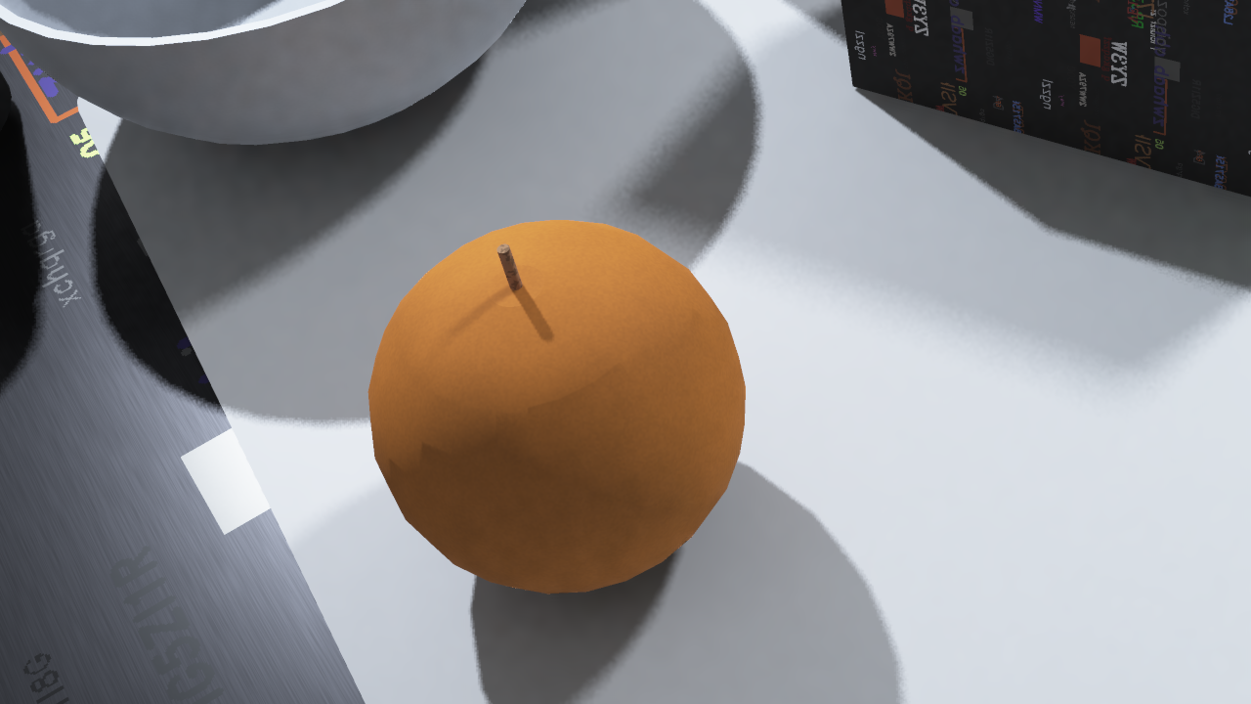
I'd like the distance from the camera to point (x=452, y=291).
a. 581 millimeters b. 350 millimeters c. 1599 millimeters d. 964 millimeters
b.
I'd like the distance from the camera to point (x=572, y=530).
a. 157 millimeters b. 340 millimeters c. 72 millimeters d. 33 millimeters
b.
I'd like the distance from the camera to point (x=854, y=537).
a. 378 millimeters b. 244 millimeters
a.
